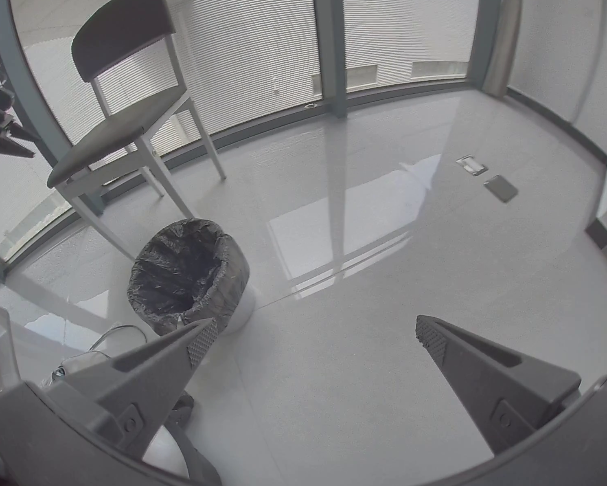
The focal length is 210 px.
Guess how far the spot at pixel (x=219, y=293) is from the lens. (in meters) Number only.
0.348
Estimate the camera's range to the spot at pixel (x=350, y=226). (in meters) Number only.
0.657
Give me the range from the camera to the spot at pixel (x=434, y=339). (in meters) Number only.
0.078
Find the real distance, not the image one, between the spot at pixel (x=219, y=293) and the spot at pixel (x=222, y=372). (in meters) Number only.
0.283
